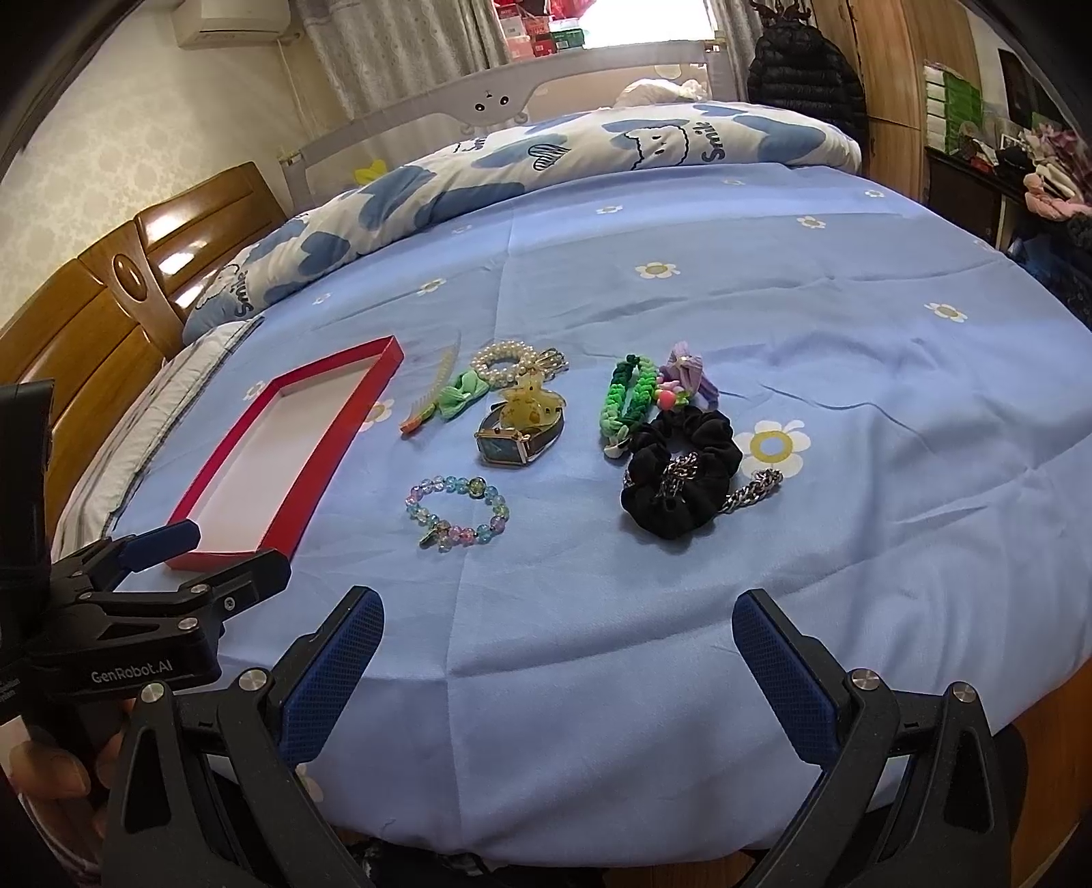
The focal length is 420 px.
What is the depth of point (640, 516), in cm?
19.9
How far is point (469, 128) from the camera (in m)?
1.22
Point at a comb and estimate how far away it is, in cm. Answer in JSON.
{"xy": [422, 408], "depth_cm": 33.0}
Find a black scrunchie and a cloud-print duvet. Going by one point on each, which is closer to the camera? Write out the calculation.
Black scrunchie: pixel (665, 516), depth ≈ 19.1 cm
Cloud-print duvet: pixel (495, 168), depth ≈ 78.3 cm
Comparison: 19.1 < 78.3
Closer: black scrunchie
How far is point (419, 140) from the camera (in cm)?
123.8
